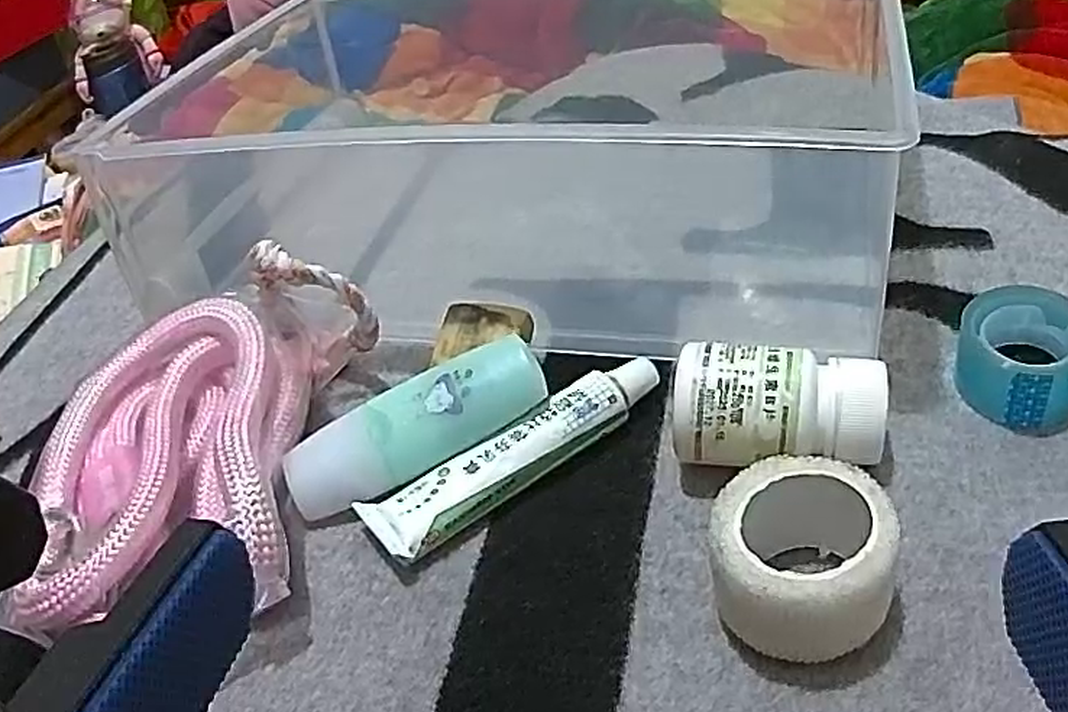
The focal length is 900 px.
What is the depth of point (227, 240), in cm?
26.7
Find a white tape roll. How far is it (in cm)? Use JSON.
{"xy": [802, 550], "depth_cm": 19.1}
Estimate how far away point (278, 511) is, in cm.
20.2
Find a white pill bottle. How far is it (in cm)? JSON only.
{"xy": [780, 401], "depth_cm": 19.9}
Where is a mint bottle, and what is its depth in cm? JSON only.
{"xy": [418, 427], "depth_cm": 21.5}
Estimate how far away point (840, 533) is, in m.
0.181
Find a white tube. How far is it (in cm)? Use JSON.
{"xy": [510, 459], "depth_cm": 21.1}
